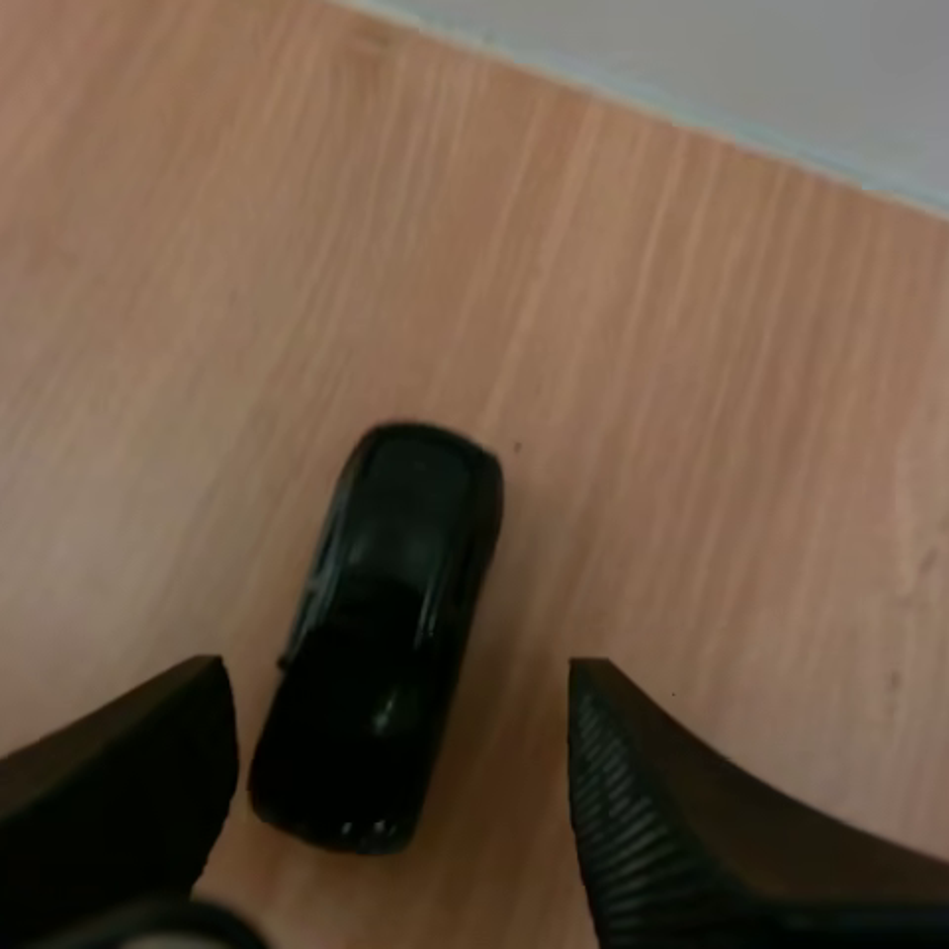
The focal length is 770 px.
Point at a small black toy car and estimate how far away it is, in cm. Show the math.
Position in the image: (380, 633)
Edges: (320, 847), (435, 428)
Size in pixels = √((435 − 320)² + (847 − 428)²) = 434 px
Actual size ≈ 6.8 cm
Distance = focal length × actual size / size in pixels = 770 × 6.8 / 434 = 12.1 cm
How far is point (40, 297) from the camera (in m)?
0.149
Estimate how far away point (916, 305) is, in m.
0.154
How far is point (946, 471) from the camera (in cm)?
14.6
